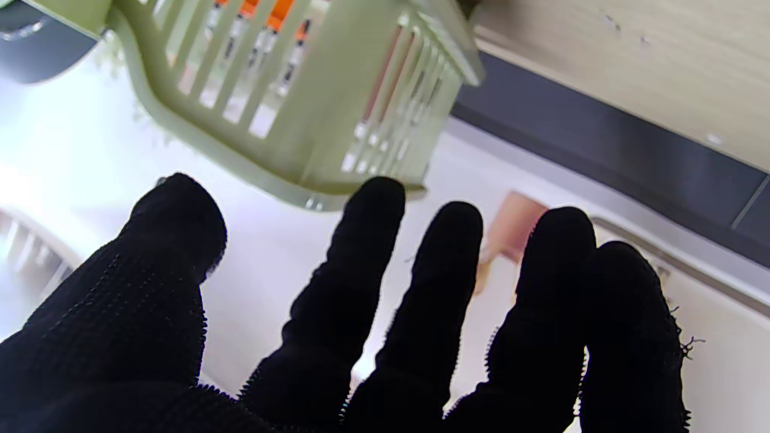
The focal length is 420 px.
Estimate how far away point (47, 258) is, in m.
0.97
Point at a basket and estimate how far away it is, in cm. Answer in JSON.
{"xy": [294, 35], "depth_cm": 23.0}
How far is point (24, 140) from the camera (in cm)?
93.8
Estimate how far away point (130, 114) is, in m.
0.88
